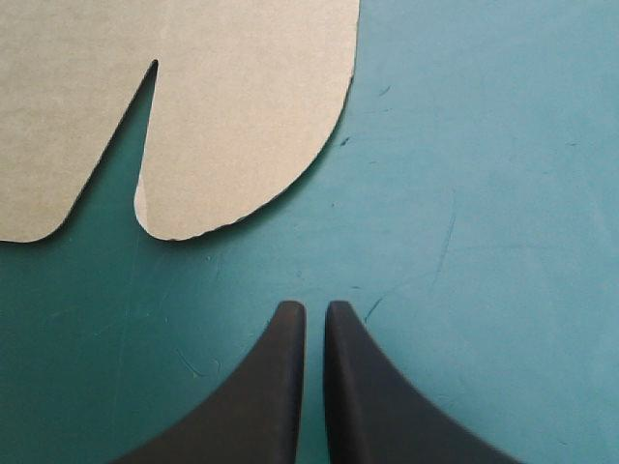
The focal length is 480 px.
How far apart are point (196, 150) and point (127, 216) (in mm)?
44

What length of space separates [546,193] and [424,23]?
95 millimetres

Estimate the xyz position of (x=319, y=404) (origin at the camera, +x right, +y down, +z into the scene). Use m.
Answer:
(0.004, 0.075, 0.186)

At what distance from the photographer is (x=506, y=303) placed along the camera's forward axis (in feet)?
0.61

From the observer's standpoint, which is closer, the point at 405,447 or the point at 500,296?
the point at 405,447

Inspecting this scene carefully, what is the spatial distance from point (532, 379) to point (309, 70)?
6.25 inches

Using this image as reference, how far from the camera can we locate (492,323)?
0.609ft

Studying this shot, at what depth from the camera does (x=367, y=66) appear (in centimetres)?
22.1

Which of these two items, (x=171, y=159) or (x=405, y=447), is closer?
(x=405, y=447)

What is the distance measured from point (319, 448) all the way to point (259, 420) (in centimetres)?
12.9

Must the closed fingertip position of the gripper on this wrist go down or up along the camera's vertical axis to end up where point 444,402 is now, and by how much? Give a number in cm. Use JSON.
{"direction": "down", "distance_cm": 4.0}

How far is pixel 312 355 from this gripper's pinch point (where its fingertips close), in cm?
7.4

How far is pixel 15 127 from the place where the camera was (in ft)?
0.77

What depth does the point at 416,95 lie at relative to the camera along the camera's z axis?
215mm

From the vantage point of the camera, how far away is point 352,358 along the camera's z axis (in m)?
0.09

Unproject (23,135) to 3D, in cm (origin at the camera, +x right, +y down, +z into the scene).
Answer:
(-13.8, -3.6, 23.4)

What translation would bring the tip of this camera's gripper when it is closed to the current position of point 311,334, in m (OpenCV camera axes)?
(0.000, 0.019, 0.073)

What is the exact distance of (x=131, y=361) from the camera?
8.00 inches

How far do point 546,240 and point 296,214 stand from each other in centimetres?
10.2

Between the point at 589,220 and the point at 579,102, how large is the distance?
0.05 meters

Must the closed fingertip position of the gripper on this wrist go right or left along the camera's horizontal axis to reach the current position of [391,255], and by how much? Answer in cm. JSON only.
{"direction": "right", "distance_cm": 3.3}

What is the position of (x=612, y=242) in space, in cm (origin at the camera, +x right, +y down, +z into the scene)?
(11.8, 1.3, 18.7)

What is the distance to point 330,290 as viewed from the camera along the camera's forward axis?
20.0 cm

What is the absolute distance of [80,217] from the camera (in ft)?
0.73

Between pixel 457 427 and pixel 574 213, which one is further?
pixel 574 213
